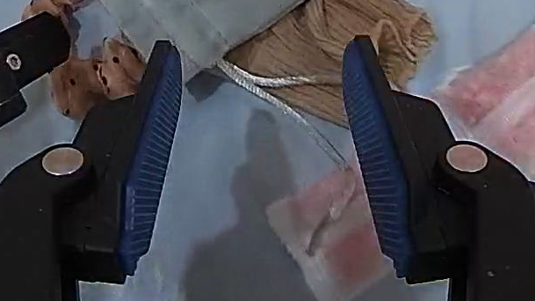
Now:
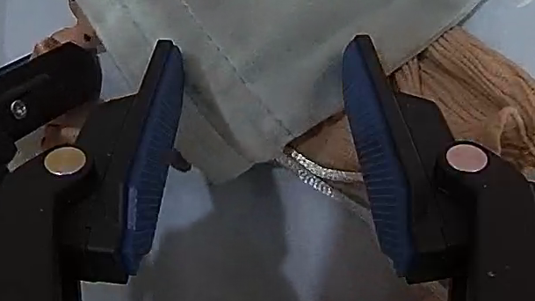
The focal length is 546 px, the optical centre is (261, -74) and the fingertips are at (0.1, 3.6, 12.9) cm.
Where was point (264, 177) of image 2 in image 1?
[207, 81]
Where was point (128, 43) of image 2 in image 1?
out of view
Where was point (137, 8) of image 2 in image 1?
out of view
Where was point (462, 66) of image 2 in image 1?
out of view
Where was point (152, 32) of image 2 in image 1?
out of view
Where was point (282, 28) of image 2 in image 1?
out of view
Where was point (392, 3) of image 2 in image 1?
out of view
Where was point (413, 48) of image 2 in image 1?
out of view
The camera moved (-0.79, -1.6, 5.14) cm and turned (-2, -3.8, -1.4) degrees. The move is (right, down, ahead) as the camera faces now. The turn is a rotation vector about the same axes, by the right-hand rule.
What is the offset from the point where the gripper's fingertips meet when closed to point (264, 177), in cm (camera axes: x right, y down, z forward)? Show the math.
In image 1: (207, 81)
Lens distortion: too large to triangulate
Estimated depth ≈ 13.0 cm
Right of the camera ≈ 0.1 cm
Down from the camera ≈ 6.4 cm
Offset = (right, down, depth) - fingertips = (0.1, 6.4, 13.0) - (0.1, 3.6, 12.9) = (0.0, 2.8, 0.1) cm
Is that point where the fingertips would close? no
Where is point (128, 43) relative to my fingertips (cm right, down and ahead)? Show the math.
In image 1: out of view, so can't triangulate
Estimated depth ≈ 13.0 cm
Right of the camera ≈ -3.3 cm
Down from the camera ≈ 2.9 cm
Offset = (right, down, depth) - fingertips = (-3.3, 2.9, 13.0) - (0.1, 3.6, 12.9) = (-3.4, -0.7, 0.1) cm
Is that point where the fingertips would close? maybe
